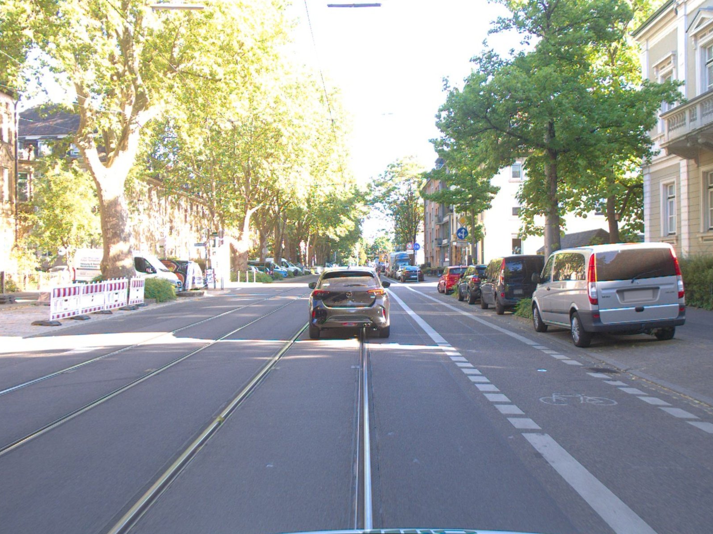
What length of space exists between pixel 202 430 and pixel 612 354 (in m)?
8.21

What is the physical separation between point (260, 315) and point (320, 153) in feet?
142

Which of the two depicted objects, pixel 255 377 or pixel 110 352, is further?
pixel 110 352

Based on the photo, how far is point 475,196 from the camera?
34673 mm

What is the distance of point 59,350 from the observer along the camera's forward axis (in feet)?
45.9

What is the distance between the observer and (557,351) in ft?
42.7

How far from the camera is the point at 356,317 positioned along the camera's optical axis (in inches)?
562

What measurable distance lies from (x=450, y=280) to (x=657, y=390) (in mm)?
28107

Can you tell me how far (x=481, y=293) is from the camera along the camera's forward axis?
2631 cm

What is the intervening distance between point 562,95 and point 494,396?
40.0 ft

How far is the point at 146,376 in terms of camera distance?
10.2 m

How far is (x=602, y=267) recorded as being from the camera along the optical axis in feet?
43.3

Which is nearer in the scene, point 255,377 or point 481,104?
point 255,377

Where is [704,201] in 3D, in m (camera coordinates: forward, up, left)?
(22.46, 1.98, -11.05)

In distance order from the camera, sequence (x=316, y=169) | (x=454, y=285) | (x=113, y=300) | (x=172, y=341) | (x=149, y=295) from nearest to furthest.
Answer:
(x=172, y=341) < (x=113, y=300) < (x=149, y=295) < (x=454, y=285) < (x=316, y=169)

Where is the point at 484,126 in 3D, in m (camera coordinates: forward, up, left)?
(20.24, 3.80, -3.62)

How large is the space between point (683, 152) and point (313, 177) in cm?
4360

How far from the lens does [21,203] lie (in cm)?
4808

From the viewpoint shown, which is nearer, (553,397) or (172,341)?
(553,397)

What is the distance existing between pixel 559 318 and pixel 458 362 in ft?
16.2

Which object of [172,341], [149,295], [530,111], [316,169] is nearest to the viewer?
[172,341]

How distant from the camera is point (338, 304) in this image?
14.3 m

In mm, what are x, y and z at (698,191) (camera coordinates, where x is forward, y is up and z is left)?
(22733, 2312, -11000)
